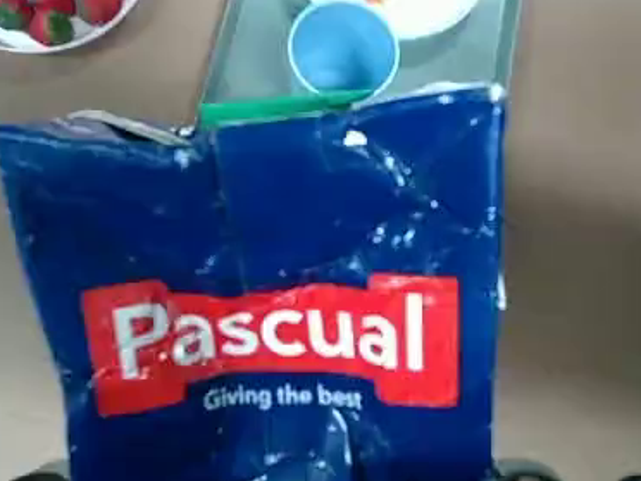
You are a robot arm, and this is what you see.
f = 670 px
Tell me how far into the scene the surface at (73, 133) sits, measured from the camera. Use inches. 3.3 in
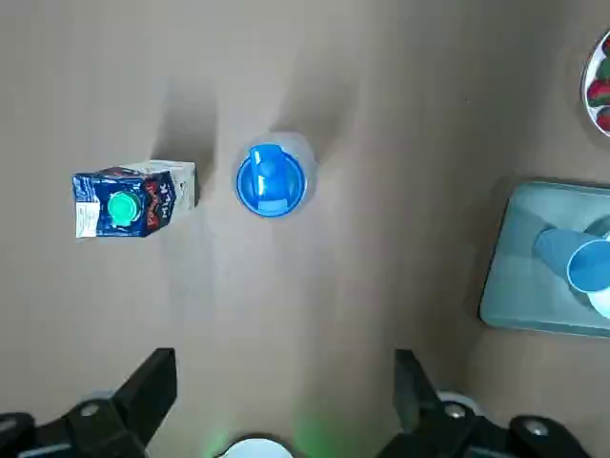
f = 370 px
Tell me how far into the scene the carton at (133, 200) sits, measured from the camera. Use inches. 16.5 in
